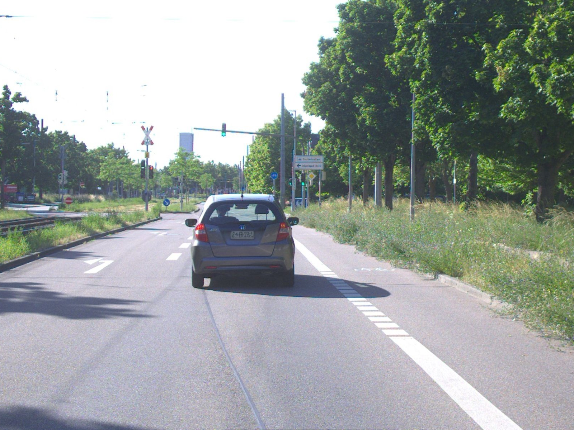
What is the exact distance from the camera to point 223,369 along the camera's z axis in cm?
1066

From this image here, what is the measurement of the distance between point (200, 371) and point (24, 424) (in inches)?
97.4

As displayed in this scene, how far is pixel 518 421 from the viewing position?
825 cm

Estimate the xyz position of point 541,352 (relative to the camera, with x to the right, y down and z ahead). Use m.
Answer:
(2.46, 1.33, 11.89)

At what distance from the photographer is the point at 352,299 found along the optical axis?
57.5ft

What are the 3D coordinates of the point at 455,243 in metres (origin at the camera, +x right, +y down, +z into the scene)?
(2.82, 0.47, 20.52)

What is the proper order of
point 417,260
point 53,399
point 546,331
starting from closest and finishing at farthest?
point 53,399 < point 546,331 < point 417,260

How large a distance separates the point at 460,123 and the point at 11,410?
27.7 m

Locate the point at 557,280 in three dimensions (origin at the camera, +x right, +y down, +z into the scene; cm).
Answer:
(331, 80, 1501)

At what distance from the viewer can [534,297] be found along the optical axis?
15.0m

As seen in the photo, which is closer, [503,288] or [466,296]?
[503,288]

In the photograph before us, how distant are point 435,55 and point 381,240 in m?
9.34

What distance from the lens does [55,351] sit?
11867 millimetres

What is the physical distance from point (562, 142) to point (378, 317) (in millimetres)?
21455

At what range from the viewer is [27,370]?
10.6 metres

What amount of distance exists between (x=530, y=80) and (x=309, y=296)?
1522 centimetres

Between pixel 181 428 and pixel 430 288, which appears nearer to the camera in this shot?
pixel 181 428

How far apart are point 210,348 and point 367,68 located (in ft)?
153

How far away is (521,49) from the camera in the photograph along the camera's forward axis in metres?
31.6

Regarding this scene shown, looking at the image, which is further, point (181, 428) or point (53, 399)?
point (53, 399)

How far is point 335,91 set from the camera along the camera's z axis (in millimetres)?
59724

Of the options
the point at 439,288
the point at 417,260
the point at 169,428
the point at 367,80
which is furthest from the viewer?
the point at 367,80

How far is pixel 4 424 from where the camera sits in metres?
8.16
